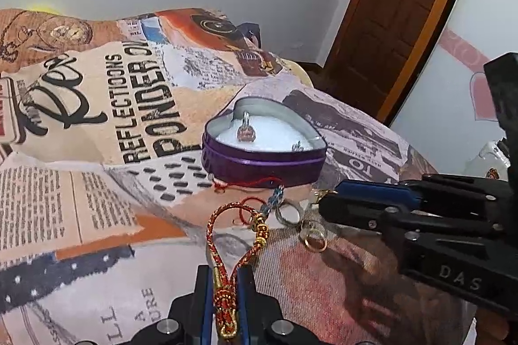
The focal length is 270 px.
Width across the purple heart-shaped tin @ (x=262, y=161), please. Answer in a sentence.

The estimated width of the purple heart-shaped tin @ (x=262, y=161) is 10.2 cm.

